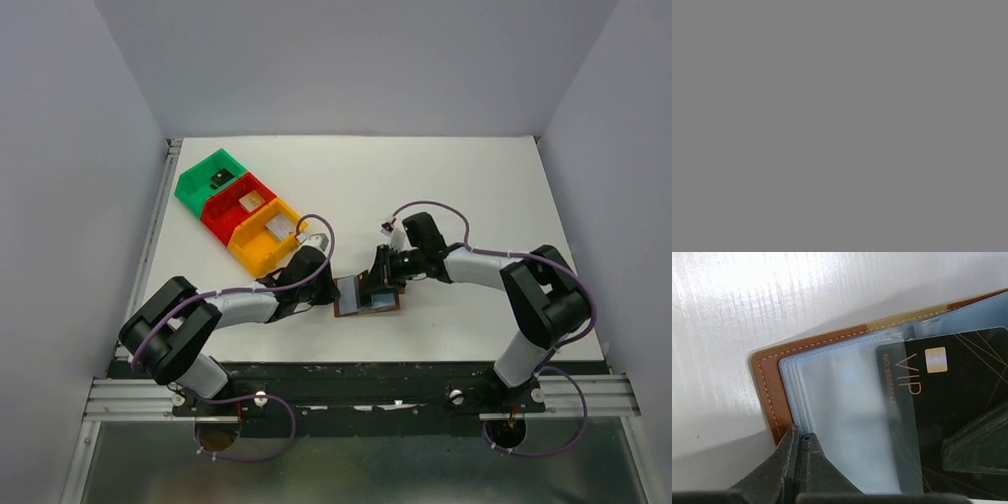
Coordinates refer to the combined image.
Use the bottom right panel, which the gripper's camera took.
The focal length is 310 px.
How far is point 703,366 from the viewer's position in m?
0.126

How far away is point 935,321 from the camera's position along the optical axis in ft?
0.532

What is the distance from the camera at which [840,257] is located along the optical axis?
156mm

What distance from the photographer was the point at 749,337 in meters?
0.135

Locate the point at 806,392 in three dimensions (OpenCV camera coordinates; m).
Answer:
(-0.016, 0.007, 0.146)

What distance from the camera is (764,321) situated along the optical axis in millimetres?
138

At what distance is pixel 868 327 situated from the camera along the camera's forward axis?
0.165 m

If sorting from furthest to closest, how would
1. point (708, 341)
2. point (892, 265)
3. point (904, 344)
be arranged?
point (892, 265), point (904, 344), point (708, 341)

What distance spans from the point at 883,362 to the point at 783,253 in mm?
69

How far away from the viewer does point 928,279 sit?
189 mm

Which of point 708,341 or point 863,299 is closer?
point 708,341

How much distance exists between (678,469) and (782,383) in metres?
0.059

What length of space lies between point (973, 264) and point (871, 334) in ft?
0.330

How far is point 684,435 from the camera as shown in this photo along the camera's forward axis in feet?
0.408

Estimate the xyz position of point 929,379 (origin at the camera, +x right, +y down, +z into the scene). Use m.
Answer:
(0.041, 0.001, 0.146)

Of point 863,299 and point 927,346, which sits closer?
point 927,346

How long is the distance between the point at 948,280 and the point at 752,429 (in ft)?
0.485
